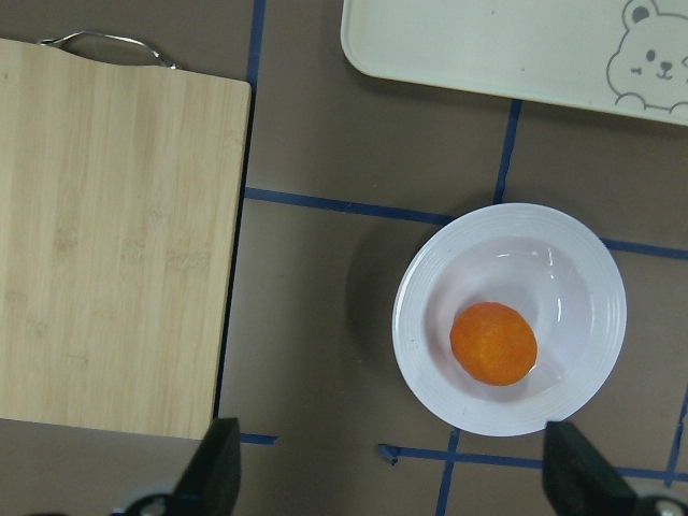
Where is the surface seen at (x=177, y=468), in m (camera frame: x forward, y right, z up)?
(0.488, -0.166, -0.204)

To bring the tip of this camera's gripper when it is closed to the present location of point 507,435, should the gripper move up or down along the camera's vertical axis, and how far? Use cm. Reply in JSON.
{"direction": "down", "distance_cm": 11.1}

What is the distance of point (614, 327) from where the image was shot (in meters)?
0.473

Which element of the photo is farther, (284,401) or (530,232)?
(284,401)

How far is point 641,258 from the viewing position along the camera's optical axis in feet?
1.631

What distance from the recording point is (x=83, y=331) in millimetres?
453

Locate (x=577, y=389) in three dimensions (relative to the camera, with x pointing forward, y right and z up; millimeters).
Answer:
(482, 224, -126)

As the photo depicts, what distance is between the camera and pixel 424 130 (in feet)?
1.501

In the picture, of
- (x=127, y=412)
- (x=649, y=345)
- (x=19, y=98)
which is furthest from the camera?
(x=649, y=345)

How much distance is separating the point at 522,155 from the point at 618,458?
34.0 cm

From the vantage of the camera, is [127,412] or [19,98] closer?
[19,98]

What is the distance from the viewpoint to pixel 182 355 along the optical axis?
18.26 inches

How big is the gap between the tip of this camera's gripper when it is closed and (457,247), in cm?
30.7

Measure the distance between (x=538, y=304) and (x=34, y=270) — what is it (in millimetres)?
468

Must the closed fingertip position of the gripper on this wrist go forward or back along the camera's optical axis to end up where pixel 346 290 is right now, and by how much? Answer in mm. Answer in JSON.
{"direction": "forward", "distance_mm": 315}

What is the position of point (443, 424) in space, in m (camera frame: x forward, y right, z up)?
(0.506, 0.098, -0.167)

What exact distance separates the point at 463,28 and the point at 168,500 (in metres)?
0.446

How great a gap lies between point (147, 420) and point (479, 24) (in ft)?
1.559

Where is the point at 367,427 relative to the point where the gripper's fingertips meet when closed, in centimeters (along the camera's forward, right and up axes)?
(33.9, 0.8, -11.0)

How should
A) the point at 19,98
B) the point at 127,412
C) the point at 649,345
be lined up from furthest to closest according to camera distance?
the point at 649,345 > the point at 127,412 > the point at 19,98

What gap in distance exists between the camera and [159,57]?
42.8 cm

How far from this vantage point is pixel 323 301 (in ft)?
1.559

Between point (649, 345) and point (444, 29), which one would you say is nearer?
point (444, 29)

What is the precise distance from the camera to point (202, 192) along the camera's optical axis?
44.4 centimetres

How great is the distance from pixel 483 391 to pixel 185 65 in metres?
0.405

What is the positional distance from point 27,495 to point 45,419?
0.087 meters

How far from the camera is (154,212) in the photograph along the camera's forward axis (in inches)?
17.42
